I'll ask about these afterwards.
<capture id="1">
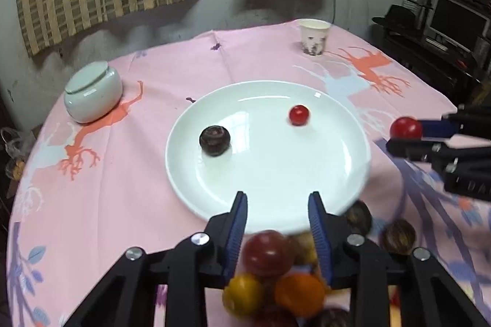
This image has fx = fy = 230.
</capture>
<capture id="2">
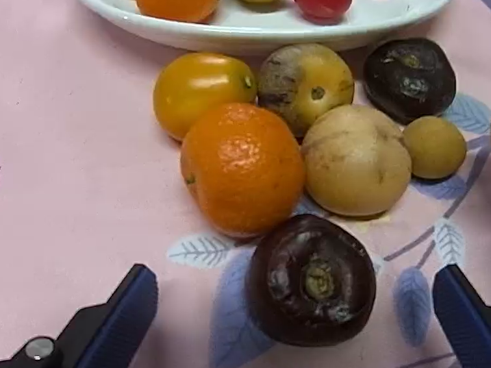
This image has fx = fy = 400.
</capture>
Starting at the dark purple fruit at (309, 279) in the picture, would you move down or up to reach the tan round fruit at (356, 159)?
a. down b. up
b.
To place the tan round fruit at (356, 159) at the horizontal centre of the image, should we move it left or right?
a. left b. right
a.
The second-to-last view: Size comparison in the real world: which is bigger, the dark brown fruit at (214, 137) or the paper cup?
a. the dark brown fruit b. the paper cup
b.
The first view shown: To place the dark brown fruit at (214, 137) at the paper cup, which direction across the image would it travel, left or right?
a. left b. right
b.
